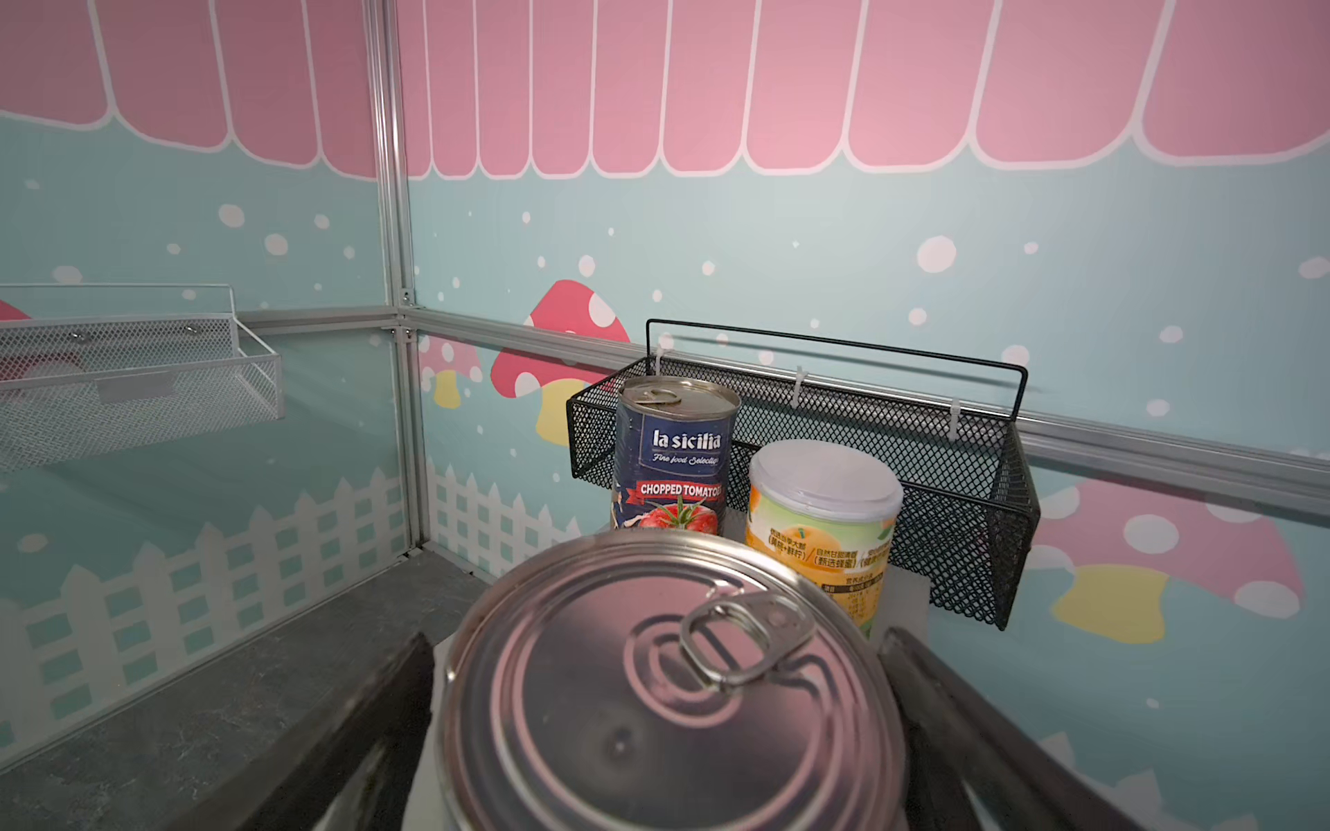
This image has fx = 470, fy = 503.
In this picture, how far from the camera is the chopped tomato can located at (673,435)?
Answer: It's roughly 25.2 cm from the lens.
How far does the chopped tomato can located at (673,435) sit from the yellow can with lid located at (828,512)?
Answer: 8.5 cm or so.
